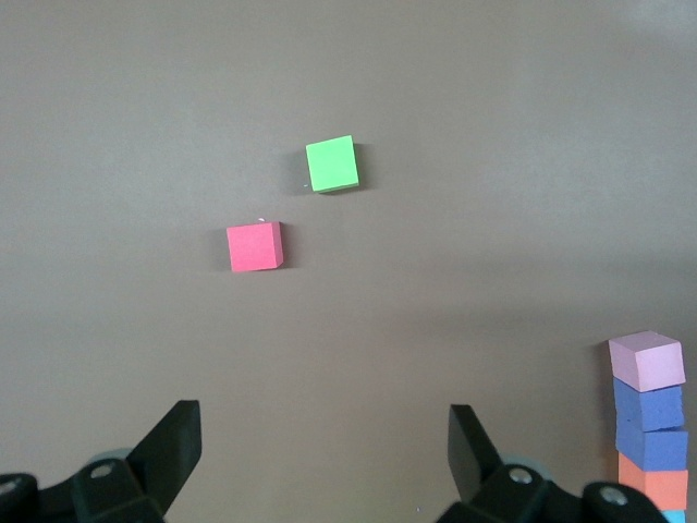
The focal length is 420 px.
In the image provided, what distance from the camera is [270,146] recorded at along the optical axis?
1.949 feet

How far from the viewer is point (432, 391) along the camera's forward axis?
637 mm

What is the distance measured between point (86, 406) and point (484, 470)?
0.709 meters

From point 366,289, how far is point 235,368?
0.231 metres

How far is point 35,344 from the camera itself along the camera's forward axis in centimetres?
63.1

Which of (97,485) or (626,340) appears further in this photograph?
(626,340)

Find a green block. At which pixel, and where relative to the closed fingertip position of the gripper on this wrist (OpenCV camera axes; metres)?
[330, 162], offset (-0.017, -0.194, 0.374)

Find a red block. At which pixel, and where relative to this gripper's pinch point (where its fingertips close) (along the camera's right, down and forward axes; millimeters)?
(254, 245), offset (-118, -89, 390)

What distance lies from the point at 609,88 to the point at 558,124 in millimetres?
84

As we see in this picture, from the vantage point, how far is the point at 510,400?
63.9cm

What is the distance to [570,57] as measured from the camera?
577 millimetres

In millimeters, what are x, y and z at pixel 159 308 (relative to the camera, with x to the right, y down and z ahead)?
(-286, 63, 624)

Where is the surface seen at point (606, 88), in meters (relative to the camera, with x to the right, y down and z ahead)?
(0.353, -0.247, 0.582)

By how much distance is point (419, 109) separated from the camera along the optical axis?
1.923 ft

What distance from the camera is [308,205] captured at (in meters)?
0.604

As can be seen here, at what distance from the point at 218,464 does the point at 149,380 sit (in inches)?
6.63

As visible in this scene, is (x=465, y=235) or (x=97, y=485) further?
(x=465, y=235)

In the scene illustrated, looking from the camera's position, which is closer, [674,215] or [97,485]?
[97,485]

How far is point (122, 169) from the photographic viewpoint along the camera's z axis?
1.966 ft
